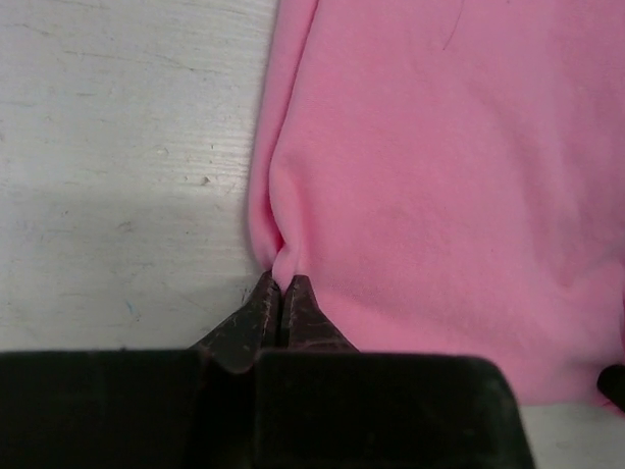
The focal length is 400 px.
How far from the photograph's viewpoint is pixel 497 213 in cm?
17.0

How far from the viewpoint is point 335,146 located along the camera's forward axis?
0.151 m

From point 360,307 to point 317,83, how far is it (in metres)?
0.087

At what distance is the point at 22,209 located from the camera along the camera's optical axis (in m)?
0.129

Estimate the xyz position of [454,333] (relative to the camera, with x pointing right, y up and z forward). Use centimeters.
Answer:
(6.0, -4.2, 16.9)

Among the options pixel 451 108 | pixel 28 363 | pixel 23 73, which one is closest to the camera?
pixel 28 363

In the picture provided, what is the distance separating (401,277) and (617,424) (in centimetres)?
15.3

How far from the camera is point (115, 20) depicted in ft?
0.438

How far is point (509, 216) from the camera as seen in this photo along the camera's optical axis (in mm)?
172

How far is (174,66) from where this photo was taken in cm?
13.9

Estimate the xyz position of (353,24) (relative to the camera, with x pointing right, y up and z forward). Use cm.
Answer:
(1.5, 7.8, 15.0)

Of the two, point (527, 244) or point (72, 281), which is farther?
point (527, 244)

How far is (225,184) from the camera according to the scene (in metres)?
0.147

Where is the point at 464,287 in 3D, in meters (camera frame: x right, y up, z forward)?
(0.063, -0.022, 0.166)

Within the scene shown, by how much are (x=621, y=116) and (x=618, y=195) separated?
0.115 ft

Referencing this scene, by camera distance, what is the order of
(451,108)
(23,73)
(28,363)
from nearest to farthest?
(28,363) < (23,73) < (451,108)

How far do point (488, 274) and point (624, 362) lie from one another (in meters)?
0.087

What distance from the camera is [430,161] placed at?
0.162 meters

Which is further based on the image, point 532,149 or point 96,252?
point 532,149

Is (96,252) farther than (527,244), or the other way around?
(527,244)

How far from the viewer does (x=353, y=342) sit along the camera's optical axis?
15.8cm

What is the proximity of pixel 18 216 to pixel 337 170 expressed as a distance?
4.37 inches

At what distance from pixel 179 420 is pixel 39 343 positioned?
128 millimetres
